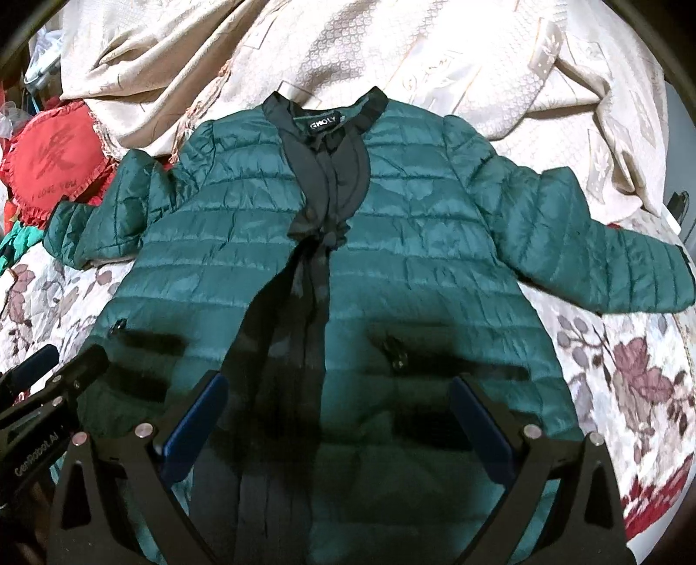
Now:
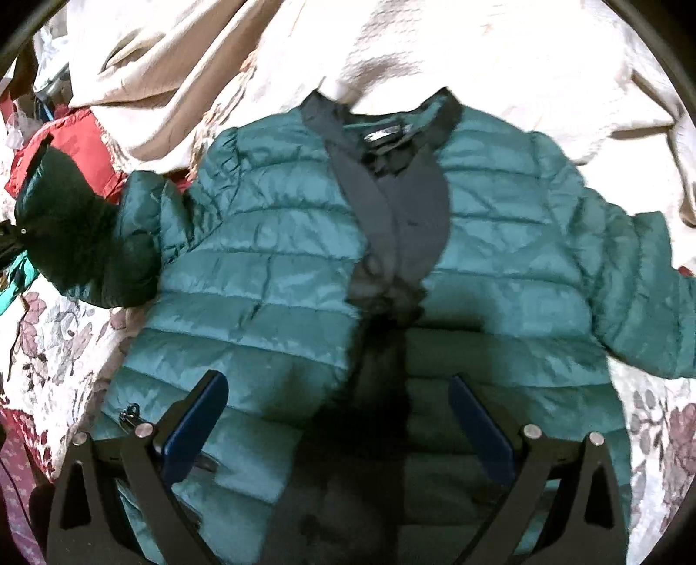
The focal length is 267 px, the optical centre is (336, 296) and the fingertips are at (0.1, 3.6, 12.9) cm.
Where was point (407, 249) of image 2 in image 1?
[335, 200]
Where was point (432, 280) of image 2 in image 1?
[354, 220]
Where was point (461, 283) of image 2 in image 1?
[377, 222]
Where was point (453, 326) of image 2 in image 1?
[370, 250]
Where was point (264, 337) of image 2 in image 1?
[227, 259]
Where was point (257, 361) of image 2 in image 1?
[221, 273]
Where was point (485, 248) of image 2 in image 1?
[396, 198]
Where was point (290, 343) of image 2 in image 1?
[246, 261]
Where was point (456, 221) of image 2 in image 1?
[374, 180]
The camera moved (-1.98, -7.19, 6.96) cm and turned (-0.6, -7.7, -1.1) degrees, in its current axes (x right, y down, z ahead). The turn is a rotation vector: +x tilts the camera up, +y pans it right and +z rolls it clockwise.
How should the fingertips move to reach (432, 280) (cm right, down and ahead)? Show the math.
In image 1: (354, 220)
Lens distortion: small
Corrected for the turn = (354, 220) rotated by (0.6, 7.7, 1.1) degrees = (392, 216)
Shift in y = 216 − 280 = -64 px
Pixels from centre = 216 − 296 = -80 px
Depth = (focal length × move down − pixels from centre × move ahead) / shift = (267 × (-7.19) − (-80) × 6.96) / (-64) = (-1919.73 − (-556.8)) / (-64) = -1362.93 / (-64) = 21.3 cm
Right of the camera ≈ 8.0 cm
Down from the camera ≈ -1.4 cm
Offset = (right, down, depth) − fingertips = (8.0, -1.4, 21.3) − (0.1, 3.6, 12.9) = (7.9, -5.0, 8.4) cm
Would the fingertips close on that exact spot? no
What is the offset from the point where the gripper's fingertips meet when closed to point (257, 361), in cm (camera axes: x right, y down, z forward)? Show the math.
In image 1: (221, 273)
Lens distortion: too large to triangulate
Depth by eye ≈ 17.6 cm
Right of the camera ≈ -5.5 cm
Down from the camera ≈ 4.5 cm
Offset = (right, down, depth) − fingertips = (-5.5, 4.5, 17.6) − (0.1, 3.6, 12.9) = (-5.6, 0.9, 4.7) cm
Would the fingertips close on that exact spot? no
